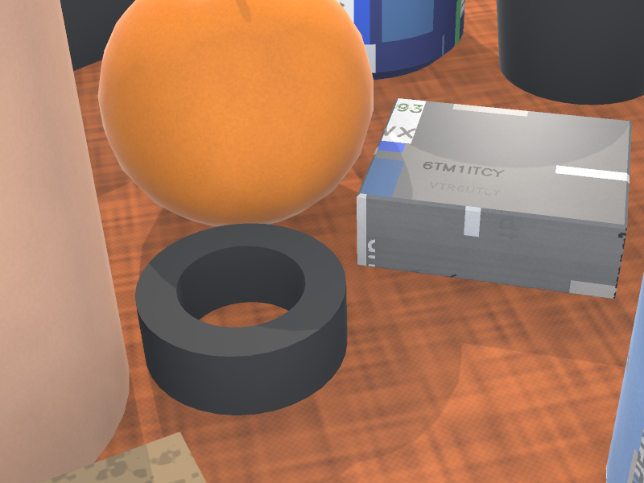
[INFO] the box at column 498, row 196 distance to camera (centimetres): 28
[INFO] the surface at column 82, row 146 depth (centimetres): 22
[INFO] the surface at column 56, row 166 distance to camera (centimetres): 21
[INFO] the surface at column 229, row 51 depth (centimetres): 27
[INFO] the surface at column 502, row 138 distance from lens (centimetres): 31
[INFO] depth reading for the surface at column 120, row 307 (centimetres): 29
